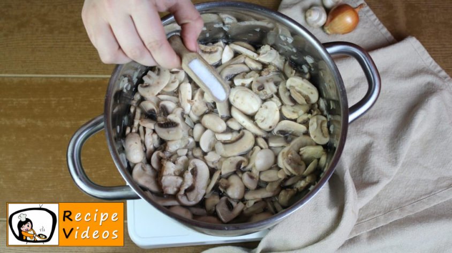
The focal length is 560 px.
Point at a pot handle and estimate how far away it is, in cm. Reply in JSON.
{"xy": [80, 171], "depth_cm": 52.9}
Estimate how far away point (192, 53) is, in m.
0.509
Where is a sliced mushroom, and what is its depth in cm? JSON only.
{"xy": [194, 183], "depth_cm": 59.2}
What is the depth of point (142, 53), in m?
0.483
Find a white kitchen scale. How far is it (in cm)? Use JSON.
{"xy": [170, 229], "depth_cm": 62.4}
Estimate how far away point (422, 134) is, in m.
0.664
